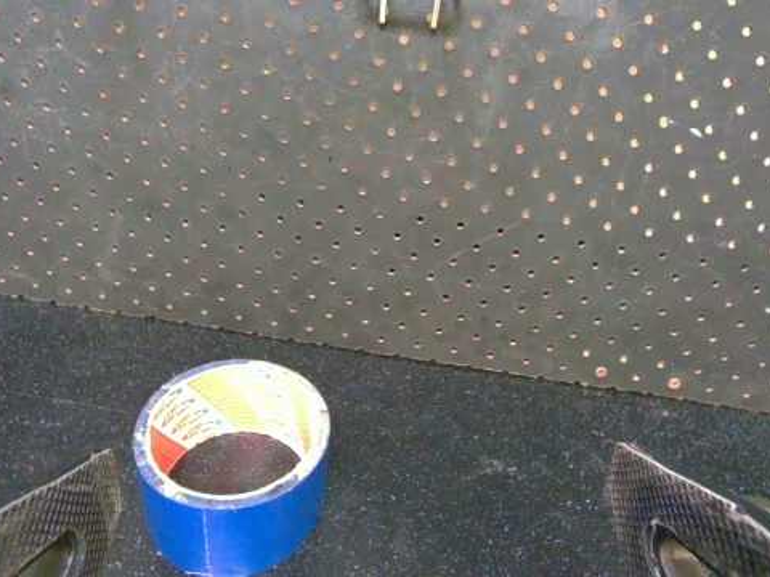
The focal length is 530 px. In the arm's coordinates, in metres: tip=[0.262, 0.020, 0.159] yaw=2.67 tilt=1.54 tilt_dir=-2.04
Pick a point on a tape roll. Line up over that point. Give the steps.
Tape roll: at (235, 465)
Spot straight below the gripper: below the picture
Error right in the picture ≈ -0.056 m
Error up in the picture ≈ 0.124 m
Picture right, in the arm's axes = (cos(yaw), sin(yaw)) = (cos(2.67), sin(2.67)) = (-0.891, 0.454)
Picture up, in the arm's axes = (-sin(yaw), cos(yaw)) = (-0.454, -0.891)
Move = error right × picture right + error up × picture up = -0.056 × (-0.891, 0.454) + 0.124 × (-0.454, -0.891) = (-0.006, -0.136) m
Target = tip + move = (0.262, 0.020) + (-0.006, -0.136) = (0.256, -0.116) m
Length of the move = √((-0.006)² + (-0.136)²) = 0.136 m
Lined up before moving (within 0.02 m)? 0.136 ≥ 0.02, so no
